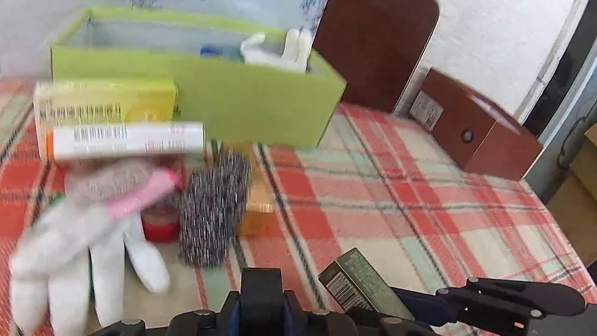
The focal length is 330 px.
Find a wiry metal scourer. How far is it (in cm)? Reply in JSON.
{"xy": [213, 203], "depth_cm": 20.8}
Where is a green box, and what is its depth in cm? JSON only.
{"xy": [242, 102], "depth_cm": 29.9}
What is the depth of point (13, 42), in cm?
29.0
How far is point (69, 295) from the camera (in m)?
0.160
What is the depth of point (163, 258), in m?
0.221
